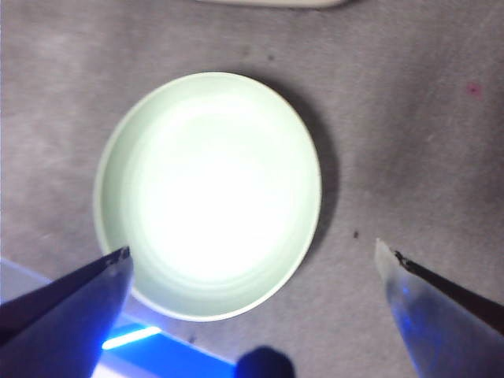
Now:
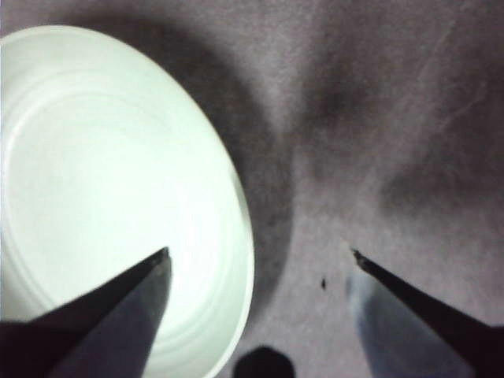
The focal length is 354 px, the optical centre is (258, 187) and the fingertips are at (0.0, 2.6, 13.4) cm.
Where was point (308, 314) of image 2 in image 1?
[343, 256]
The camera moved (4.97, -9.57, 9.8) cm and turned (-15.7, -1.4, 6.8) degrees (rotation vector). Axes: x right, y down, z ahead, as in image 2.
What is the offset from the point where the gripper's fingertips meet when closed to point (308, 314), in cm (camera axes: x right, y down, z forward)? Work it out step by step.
Match in image 1: (343, 256)
Lens distortion: small
With the camera's turn undone = (343, 256) rotated by (15.7, 1.4, -6.8) degrees = (353, 147)
Disparity in y = 147 − 314 = -167 px
Pixels from centre = 147 − 187 = -40 px
Depth = (focal length × move down − pixels from centre × move ahead) ÷ disparity = (354 × (-9.57) − (-40) × 9.8) ÷ (-167) = (-3387.78 − (-392)) ÷ (-167) = -2995.78 ÷ (-167) = 17.9 cm
Right of the camera = (x − centre x) × depth ÷ focal length = (308 − 258) × 17.9 ÷ 354 = 2.5 cm
Down from the camera = (y − centre y) × depth ÷ focal length = (314 − 187) × 17.9 ÷ 354 = 6.4 cm
From the fingertips = (right, down, depth) − fingertips = (2.5, 6.4, 17.9) − (0.0, 2.6, 13.4) = (2.5, 3.8, 4.5) cm
Between the fingers? no
